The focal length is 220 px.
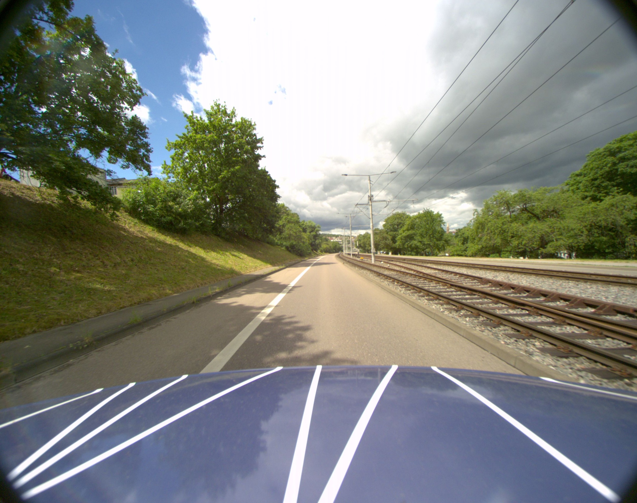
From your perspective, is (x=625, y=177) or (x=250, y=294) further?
(x=625, y=177)

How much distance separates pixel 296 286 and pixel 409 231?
59399 millimetres

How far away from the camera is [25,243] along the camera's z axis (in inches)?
298

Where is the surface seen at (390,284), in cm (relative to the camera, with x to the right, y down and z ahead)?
(357, 151, 1128)

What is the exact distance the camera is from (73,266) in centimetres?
756

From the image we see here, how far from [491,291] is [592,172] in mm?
37415

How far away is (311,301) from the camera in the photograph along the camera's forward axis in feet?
25.5

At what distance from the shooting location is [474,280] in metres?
10.1

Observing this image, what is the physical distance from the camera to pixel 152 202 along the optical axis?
623 inches

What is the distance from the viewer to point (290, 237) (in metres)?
48.5

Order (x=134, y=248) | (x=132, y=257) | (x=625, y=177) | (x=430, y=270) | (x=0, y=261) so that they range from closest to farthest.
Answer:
(x=0, y=261) < (x=132, y=257) < (x=134, y=248) < (x=430, y=270) < (x=625, y=177)

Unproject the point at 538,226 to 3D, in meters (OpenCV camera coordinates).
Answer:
(25.30, -3.16, 25.84)

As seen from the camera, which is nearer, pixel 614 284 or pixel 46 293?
pixel 46 293

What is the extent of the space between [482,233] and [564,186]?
38.1ft

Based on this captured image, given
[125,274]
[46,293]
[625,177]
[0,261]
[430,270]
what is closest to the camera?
[46,293]

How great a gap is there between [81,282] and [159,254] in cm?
583

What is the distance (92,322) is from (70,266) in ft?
12.3

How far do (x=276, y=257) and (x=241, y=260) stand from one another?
38.0 feet

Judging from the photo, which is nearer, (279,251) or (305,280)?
(305,280)

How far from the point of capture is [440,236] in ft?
175

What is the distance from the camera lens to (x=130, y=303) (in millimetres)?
6677

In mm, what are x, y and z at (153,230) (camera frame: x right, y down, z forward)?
(-11538, -1670, 15514)

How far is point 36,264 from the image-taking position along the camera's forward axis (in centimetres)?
684
